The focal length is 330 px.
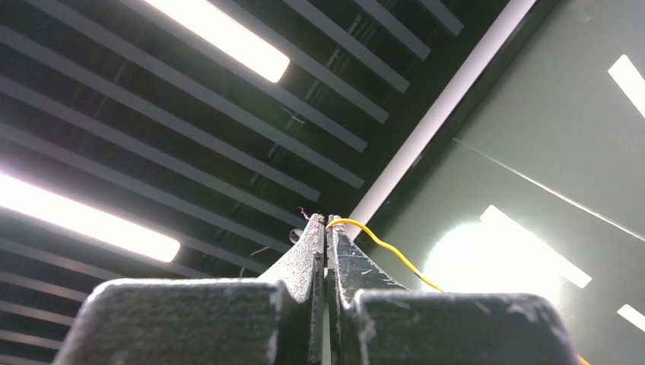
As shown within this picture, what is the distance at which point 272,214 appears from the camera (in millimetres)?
1434

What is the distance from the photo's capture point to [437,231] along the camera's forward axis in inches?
44.07

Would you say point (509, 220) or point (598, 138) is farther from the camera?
point (509, 220)

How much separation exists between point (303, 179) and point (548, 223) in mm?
922

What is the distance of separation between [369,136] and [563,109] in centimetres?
70.7

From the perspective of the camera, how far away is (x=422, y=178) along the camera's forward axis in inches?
51.62

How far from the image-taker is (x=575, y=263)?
71.4 centimetres

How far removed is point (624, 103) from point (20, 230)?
6.584ft

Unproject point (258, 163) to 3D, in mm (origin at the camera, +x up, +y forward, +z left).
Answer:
(75, 1328, 278)

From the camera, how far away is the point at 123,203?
4.346ft

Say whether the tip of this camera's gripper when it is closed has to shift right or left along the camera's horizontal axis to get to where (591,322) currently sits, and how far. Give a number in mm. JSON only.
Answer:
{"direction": "right", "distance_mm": 523}

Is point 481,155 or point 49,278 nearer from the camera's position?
point 481,155

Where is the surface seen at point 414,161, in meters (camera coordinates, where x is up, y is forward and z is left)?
(0.081, 1.265, -0.335)

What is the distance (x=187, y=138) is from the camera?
128.2 centimetres

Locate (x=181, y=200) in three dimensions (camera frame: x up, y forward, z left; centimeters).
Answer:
(-7.2, 132.3, 59.2)

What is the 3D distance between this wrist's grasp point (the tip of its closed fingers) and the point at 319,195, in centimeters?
131.4

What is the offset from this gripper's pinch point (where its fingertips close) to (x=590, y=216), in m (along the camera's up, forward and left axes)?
(-0.056, 0.577, -0.587)

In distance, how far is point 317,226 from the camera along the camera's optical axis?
0.424ft

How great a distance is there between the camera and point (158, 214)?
1.373 meters

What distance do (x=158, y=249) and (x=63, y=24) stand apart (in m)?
0.858

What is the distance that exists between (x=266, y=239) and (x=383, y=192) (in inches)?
22.47

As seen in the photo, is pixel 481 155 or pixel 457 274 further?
pixel 481 155

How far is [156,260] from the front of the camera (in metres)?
1.401

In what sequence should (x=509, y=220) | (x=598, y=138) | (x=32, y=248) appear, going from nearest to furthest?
1. (x=598, y=138)
2. (x=509, y=220)
3. (x=32, y=248)

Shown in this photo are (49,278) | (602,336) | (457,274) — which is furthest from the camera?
(49,278)

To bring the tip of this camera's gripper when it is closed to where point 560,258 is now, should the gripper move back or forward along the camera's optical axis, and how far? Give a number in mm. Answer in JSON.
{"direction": "forward", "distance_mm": 595}

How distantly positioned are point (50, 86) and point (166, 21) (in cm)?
46.8
